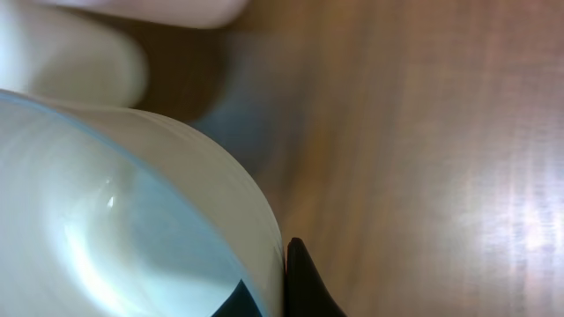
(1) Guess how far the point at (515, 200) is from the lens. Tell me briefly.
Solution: In this image, the depth of the point at (515, 200) is roughly 13.6 centimeters.
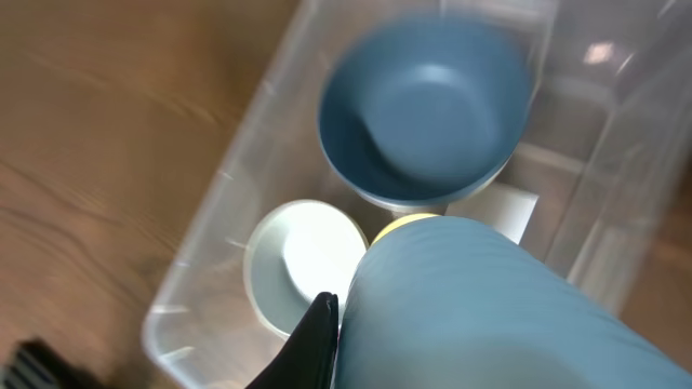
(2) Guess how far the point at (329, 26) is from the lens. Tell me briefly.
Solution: In this image, the depth of the point at (329, 26) is roughly 30.6 centimeters.
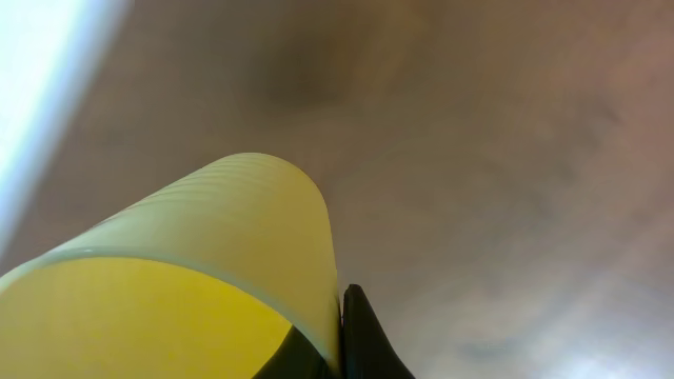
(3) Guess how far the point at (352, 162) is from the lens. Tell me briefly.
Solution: In this image, the depth of the point at (352, 162) is roughly 30.7 centimeters.
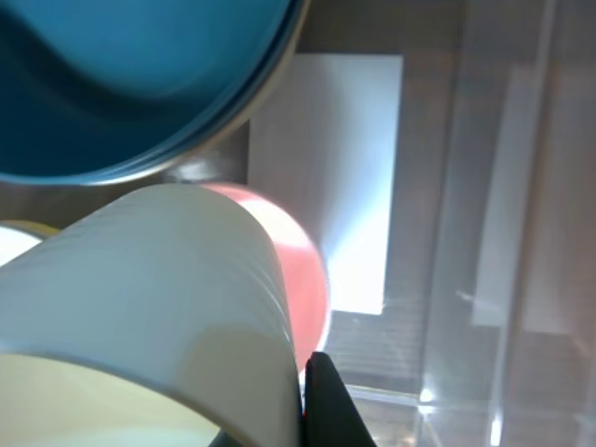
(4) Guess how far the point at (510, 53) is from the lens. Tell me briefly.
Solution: In this image, the depth of the point at (510, 53) is roughly 21.2 centimeters.
